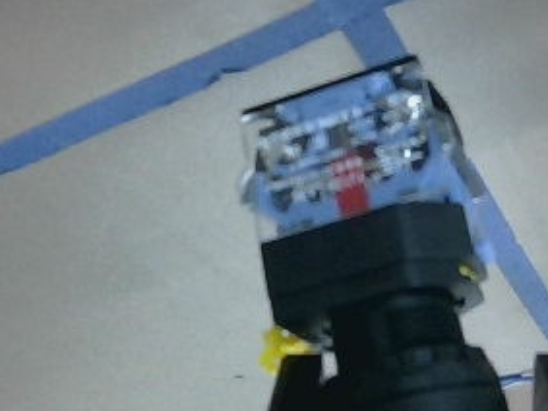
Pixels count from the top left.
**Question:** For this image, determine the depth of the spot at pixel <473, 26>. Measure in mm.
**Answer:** That's 195 mm.

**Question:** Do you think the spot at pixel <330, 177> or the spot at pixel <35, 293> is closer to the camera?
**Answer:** The spot at pixel <330, 177>.

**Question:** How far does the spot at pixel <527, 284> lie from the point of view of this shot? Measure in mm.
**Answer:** I'd estimate 304 mm.

